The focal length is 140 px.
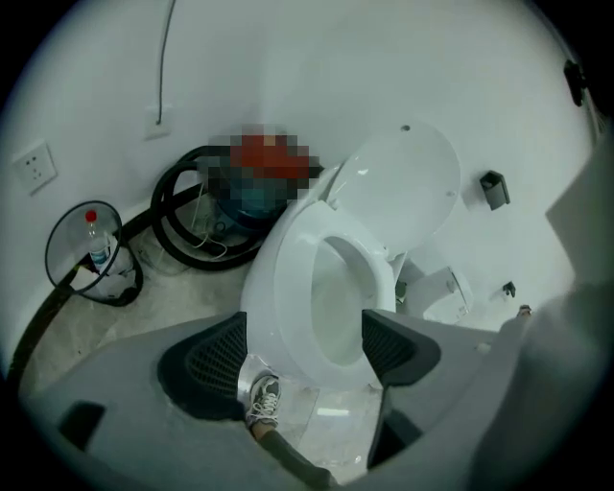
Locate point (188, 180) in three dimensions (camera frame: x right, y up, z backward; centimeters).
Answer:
(-52.5, 27.6, -50.9)

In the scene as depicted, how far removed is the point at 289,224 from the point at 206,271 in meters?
0.461

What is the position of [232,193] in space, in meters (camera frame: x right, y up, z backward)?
(-0.280, 0.187, -0.496)

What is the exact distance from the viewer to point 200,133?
0.399 metres

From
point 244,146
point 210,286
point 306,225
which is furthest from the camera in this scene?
point 210,286

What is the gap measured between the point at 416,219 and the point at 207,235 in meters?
0.803

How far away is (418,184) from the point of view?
1.211ft

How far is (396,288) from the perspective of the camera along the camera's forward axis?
0.856 meters

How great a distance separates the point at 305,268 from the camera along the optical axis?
27.2 cm

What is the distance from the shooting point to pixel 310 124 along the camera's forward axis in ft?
2.053

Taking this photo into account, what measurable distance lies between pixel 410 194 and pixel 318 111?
599mm

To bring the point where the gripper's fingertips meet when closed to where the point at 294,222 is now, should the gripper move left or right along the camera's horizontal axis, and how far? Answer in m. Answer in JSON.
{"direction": "left", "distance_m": 0.035}

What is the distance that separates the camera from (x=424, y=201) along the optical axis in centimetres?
38.4

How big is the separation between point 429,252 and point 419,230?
0.604 metres

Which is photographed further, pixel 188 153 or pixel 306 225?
pixel 188 153

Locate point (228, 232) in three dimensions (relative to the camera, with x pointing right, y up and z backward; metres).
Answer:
(-0.346, 0.045, -0.596)

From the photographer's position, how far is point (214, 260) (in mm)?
547

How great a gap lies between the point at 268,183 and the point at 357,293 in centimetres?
48.9

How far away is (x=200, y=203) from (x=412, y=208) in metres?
0.920

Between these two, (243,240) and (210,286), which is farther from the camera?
(243,240)

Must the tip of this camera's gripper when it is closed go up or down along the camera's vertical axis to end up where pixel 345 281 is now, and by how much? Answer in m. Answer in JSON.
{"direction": "down", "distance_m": 0.080}

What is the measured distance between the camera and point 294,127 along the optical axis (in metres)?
0.659

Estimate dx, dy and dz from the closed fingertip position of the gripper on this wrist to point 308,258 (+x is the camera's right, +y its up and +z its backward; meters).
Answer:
(-0.005, 0.022, -0.176)

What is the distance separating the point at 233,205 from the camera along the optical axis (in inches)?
21.32

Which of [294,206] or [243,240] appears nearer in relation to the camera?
[294,206]

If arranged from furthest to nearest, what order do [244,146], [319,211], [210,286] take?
1. [210,286]
2. [244,146]
3. [319,211]

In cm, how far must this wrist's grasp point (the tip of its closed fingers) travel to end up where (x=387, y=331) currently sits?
6.0
